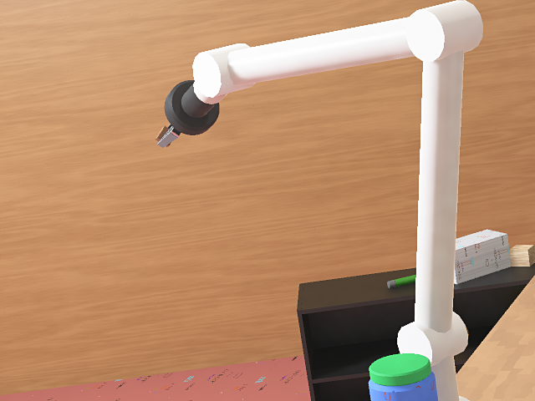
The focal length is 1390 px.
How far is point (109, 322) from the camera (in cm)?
480.3
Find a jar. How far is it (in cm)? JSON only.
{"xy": [402, 378], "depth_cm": 160.6}
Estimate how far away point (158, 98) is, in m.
4.619
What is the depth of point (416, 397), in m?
1.610
